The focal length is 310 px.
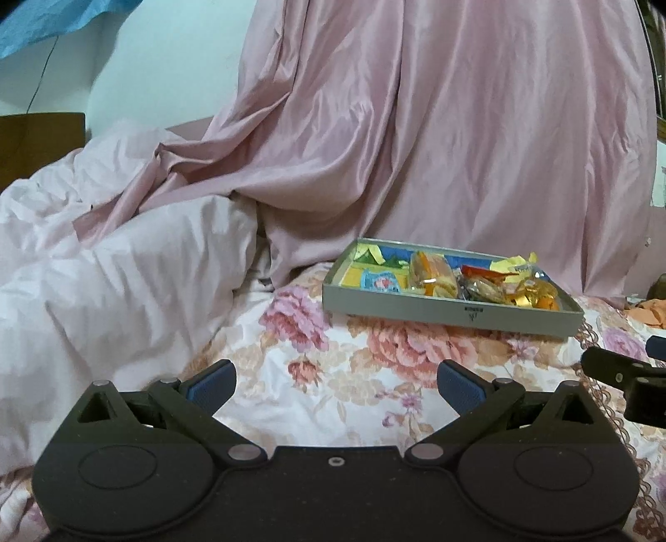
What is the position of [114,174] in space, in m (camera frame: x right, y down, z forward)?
(-0.463, -0.236, 0.495)

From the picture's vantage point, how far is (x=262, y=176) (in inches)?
16.81

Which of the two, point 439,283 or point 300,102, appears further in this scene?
point 300,102

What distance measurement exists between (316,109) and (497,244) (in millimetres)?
484

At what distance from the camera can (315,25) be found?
46.2cm

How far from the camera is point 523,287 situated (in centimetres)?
38.8

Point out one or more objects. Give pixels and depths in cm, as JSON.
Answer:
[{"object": "rumpled pale quilt", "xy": [104, 284], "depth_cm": 22.6}, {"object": "pink curtain", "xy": [416, 124], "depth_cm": 53.5}]

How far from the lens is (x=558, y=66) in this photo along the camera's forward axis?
41.9 centimetres

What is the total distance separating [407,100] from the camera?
49.5 cm

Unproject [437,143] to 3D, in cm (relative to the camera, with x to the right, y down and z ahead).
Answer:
(22.7, -32.3, 62.1)

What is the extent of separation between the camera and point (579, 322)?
309 millimetres

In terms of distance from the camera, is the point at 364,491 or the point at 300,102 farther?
the point at 300,102

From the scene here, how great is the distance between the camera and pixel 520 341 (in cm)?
35.3

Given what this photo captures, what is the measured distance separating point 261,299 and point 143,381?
25.5cm

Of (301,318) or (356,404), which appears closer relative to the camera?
(356,404)

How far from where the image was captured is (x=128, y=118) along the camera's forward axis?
0.598m

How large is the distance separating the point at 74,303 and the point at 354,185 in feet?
1.523

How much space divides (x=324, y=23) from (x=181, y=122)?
53.8cm
